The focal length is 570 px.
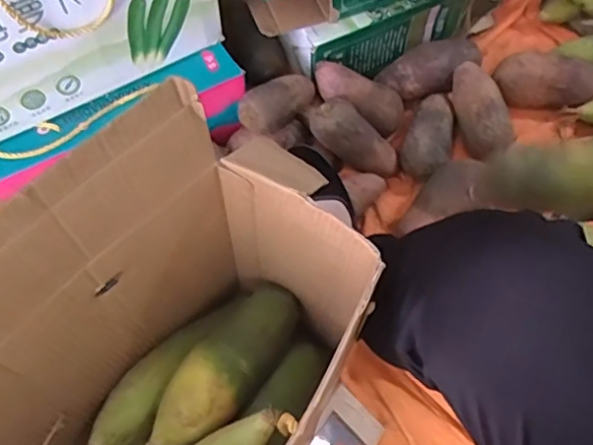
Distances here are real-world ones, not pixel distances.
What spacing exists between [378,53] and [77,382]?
636 millimetres

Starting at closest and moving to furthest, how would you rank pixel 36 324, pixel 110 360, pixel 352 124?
1. pixel 36 324
2. pixel 110 360
3. pixel 352 124

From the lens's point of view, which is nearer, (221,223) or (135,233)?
(135,233)

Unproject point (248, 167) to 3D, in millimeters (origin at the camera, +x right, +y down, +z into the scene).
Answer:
(-33, -38, 398)

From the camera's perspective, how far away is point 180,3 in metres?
0.68

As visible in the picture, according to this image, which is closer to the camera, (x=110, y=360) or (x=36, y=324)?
(x=36, y=324)

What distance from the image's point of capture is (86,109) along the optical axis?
28.24 inches

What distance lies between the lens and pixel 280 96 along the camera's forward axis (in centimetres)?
75.2

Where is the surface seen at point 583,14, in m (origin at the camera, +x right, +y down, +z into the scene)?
(0.475, -0.345, 0.951)

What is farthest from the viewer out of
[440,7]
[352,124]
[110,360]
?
[440,7]

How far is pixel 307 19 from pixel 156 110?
0.53 m

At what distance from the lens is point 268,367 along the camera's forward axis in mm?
492

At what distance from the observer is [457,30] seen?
92.3 cm

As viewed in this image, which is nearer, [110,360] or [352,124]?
[110,360]

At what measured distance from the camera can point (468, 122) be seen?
0.82 metres

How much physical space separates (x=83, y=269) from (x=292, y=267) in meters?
0.18

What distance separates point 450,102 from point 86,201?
63.3 cm

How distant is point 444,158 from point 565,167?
1.226 feet

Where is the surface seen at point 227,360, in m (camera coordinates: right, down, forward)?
(-0.056, 0.112, 0.466)

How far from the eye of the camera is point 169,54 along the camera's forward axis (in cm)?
73.2

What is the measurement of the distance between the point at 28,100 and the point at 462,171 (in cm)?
54.6

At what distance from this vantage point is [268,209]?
42.0cm

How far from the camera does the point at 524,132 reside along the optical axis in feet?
2.85
